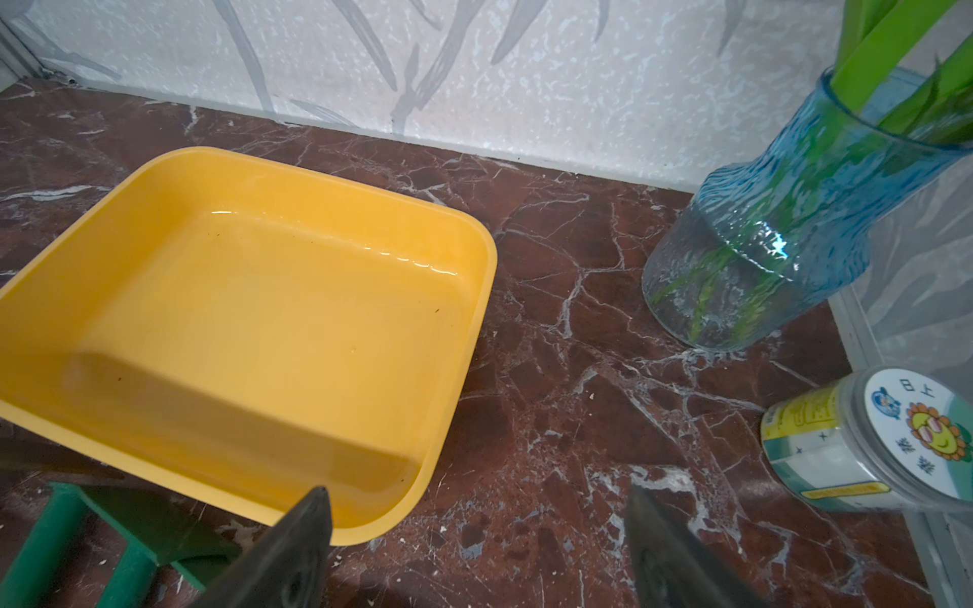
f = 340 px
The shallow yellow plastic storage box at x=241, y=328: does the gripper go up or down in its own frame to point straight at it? down
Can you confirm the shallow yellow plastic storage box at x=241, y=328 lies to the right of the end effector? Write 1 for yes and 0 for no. 0
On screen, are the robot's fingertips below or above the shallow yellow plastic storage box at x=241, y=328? below
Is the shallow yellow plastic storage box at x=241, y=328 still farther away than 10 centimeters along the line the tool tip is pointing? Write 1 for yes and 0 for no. 1
